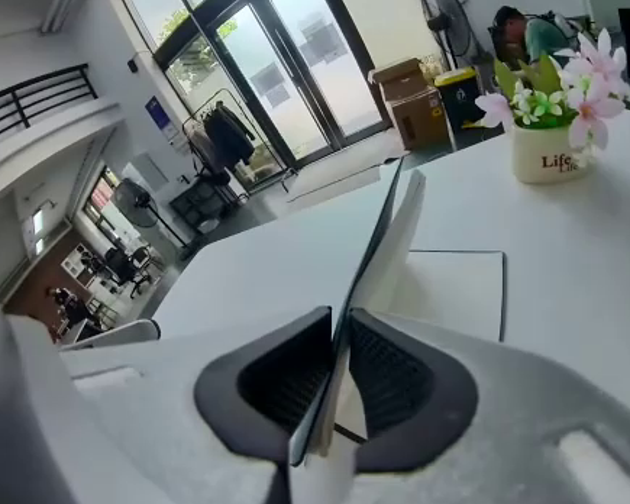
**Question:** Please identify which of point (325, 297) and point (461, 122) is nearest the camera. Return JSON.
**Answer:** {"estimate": "point (325, 297)"}

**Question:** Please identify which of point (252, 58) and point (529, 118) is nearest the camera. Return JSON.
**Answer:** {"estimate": "point (529, 118)"}

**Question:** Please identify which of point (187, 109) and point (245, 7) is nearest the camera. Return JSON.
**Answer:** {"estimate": "point (245, 7)"}

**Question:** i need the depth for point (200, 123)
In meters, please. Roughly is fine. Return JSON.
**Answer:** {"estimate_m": 2.4}

